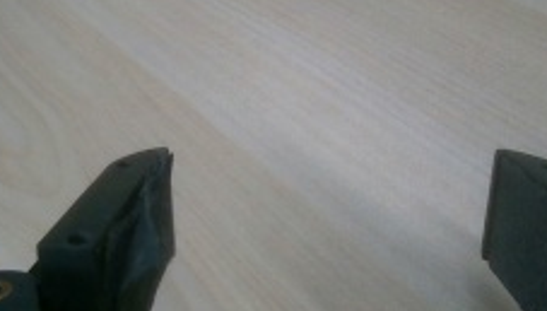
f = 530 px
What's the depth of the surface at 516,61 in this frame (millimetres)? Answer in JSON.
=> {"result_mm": 139}
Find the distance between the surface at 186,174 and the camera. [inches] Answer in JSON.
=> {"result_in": 6.1}
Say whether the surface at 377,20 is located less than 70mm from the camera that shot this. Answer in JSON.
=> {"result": false}
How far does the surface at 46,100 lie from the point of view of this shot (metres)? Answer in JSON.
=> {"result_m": 0.184}
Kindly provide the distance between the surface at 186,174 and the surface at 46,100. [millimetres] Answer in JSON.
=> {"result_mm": 66}
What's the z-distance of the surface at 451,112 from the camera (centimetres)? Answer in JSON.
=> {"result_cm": 13.9}
